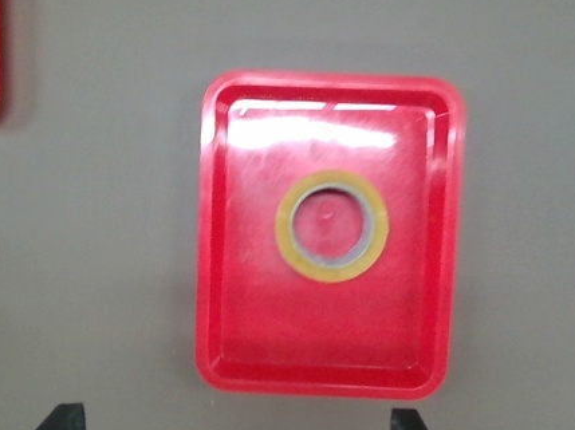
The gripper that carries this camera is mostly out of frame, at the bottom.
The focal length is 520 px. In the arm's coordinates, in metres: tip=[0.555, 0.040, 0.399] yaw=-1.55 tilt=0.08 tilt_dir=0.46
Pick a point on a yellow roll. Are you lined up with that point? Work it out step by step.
Yellow roll: pixel (325, 269)
Where the gripper would land: (276, 270)
Error right in the picture: about 0.051 m
Error up in the picture: about 0.002 m
Picture right, in the arm's axes = (cos(yaw), sin(yaw)) = (cos(-1.55), sin(-1.55)) = (0.021, -1.000)
Picture up, in the arm's axes = (-sin(yaw), cos(yaw)) = (1.000, 0.021)
Move = error right * picture right + error up * picture up = 0.051 * (0.021, -1.000) + 0.002 * (1.000, 0.021) = (0.003, -0.051) m
Goal = tip + move = (0.555, 0.040) + (0.003, -0.051) = (0.558, -0.011) m
Distance to move = sqrt(0.003^2 + (-0.051)^2) = 0.051 m
Lined up (within 0.02 m)? 0.051 >= 0.02, so no
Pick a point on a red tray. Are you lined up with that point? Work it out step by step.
Red tray: pixel (295, 319)
Where the gripper would land: (276, 270)
Error right in the picture: about 0.019 m
Error up in the picture: about -0.054 m
Picture right, in the arm's axes = (cos(yaw), sin(yaw)) = (cos(-1.55), sin(-1.55)) = (0.021, -1.000)
Picture up, in the arm's axes = (-sin(yaw), cos(yaw)) = (1.000, 0.021)
Move = error right * picture right + error up * picture up = 0.019 * (0.021, -1.000) + (-0.054) * (1.000, 0.021) = (-0.054, -0.020) m
Goal = tip + move = (0.555, 0.040) + (-0.054, -0.020) = (0.501, 0.020) m
Distance to move = sqrt((-0.054)^2 + (-0.020)^2) = 0.058 m
Lined up (within 0.02 m)? 0.058 >= 0.02, so no
